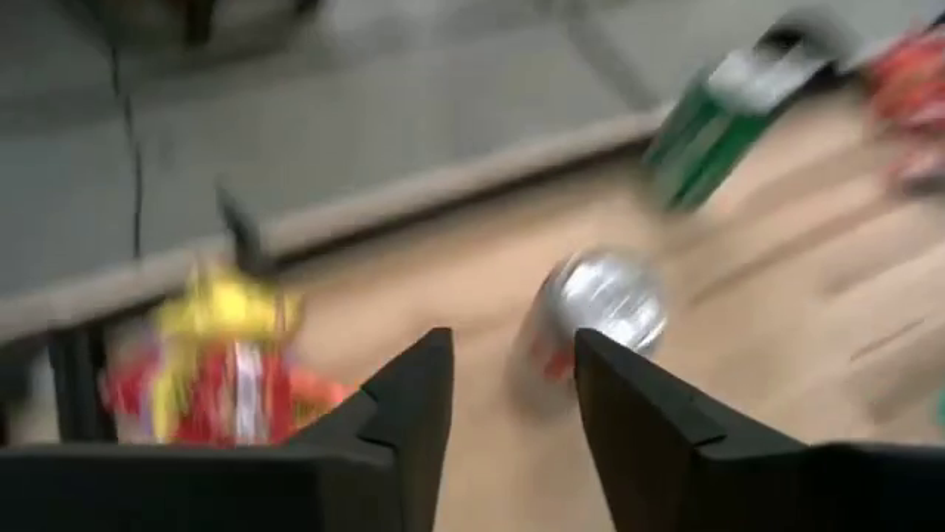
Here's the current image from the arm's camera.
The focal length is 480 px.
Question: Give me the in-plane correction for aiming the gripper at the green can at x=740, y=93.
[a] left: 6.4 inches, up: 2.3 inches
[b] right: 6.4 inches, up: 2.3 inches
[c] left: 6.4 inches, down: 2.3 inches
[d] right: 6.4 inches, down: 2.3 inches
Answer: [b]

Question: What's the forward offset of the green can at x=740, y=93 from the fingertips along the tool axis?
[a] 9.2 inches
[b] 4.4 inches
Answer: [a]

